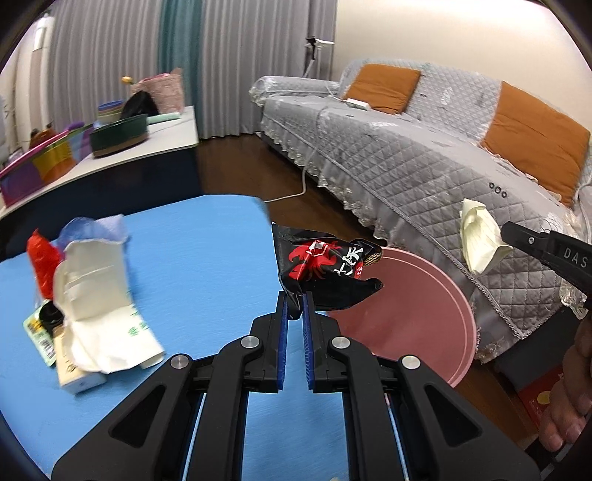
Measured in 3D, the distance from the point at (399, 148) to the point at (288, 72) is one thousand nine hundred thirty-seven millimetres.
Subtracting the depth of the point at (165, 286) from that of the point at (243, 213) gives one hundred twenty-two millimetres.
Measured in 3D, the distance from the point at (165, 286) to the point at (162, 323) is forty-seven millimetres.
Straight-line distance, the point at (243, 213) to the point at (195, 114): one thousand nine hundred fifty-two millimetres.
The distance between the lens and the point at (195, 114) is one thousand seven hundred three millimetres.
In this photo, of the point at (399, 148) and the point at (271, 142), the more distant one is the point at (271, 142).
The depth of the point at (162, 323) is one hundred eighty-six millimetres.
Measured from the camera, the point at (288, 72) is one thousand eight hundred twenty-one millimetres away.
